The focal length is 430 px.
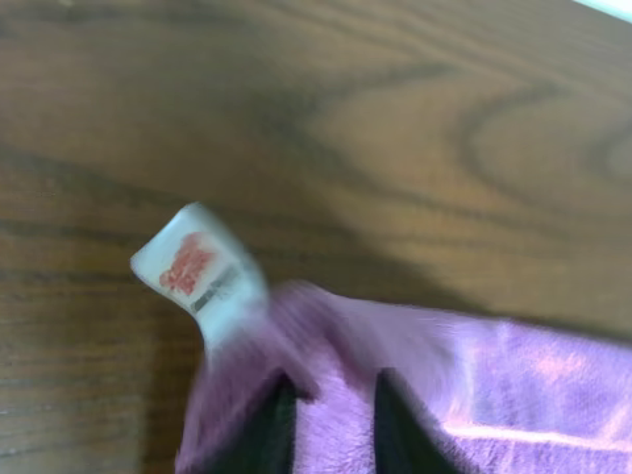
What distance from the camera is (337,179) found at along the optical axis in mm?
173

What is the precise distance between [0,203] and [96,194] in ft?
0.08

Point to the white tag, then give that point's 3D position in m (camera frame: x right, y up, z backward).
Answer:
(192,274), at (-0.040, -0.012, -0.140)

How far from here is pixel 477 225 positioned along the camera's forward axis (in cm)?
20.2

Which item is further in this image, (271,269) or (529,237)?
(529,237)

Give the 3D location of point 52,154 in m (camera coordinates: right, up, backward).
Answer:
(-0.080, 0.025, -0.132)

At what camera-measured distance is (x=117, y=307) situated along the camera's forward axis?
0.13 meters

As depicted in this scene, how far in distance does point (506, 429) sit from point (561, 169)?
0.474 ft

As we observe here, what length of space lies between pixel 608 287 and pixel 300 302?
195 mm

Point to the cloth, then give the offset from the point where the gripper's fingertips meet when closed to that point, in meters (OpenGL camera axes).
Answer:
[500, 394], offset (0.081, -0.037, -0.093)

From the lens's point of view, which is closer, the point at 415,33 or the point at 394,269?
the point at 394,269

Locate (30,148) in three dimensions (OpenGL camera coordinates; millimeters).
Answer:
(-85, 27, -130)

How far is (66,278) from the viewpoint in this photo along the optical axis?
0.13m

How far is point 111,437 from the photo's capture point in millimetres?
128

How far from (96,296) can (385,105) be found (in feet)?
0.45

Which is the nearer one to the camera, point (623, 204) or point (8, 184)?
point (8, 184)

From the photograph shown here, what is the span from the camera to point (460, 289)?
7.58 inches

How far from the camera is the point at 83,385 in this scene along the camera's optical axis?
0.13 metres

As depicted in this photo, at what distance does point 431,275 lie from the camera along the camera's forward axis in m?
0.19
